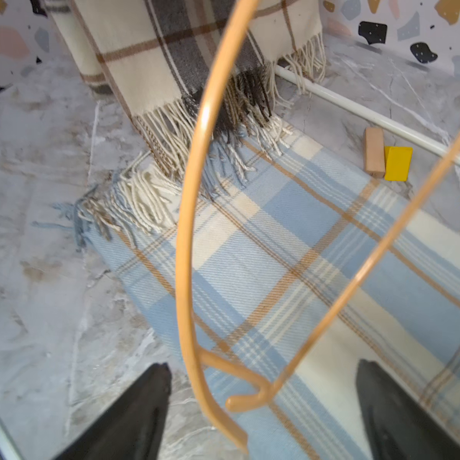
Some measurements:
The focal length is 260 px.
What lateral offset do the fingertips have to make up to be aligned with the wood block at pixel column 373, row 151, in cm? Roughly is fine. Write numbers in words. right fifteen centimetres
How far across, left or right, is the yellow block at pixel column 397, row 163 from the jaws, in cm? Roughly is fine. Write numbers in words. right seventeen centimetres
the brown plaid scarf at pixel column 161, row 59 relative to the jaws, all three axes please
[cm] Roughly is fine. Write numbers in words. left fourteen centimetres, up twelve centimetres, forward thirty-three centimetres
Project the fingertip-to-yellow block at pixel column 397, row 163 vector onto the approach axis: how long is it, in cm? Roughly is fine. Write numbers in words. twenty-eight centimetres
Determine the axial distance between the fingertips and the wood block at pixel column 373, row 151. [cm] Roughly is fine. Write numbers in words. thirty centimetres
